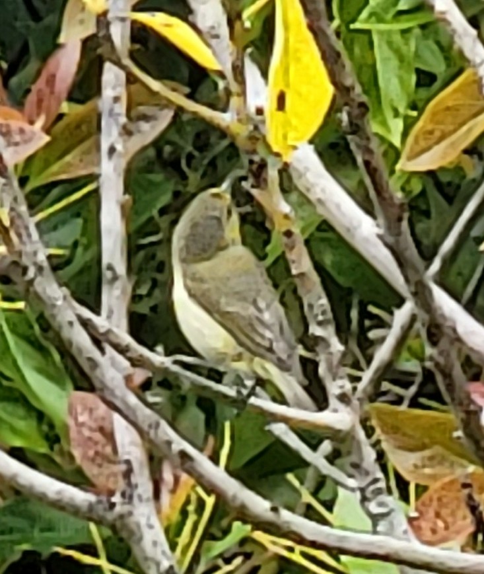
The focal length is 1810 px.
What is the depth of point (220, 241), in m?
0.948
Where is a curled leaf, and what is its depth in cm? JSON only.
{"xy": [85, 137], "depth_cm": 81.8}
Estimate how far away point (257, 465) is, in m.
0.911
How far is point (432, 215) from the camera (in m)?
0.923
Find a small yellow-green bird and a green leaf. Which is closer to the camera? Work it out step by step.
Small yellow-green bird: pixel (231, 297), depth: about 91.6 cm
Green leaf: pixel (393, 82), depth: about 80.7 cm
Compare the depths: 80.7 < 91.6
Closer: green leaf
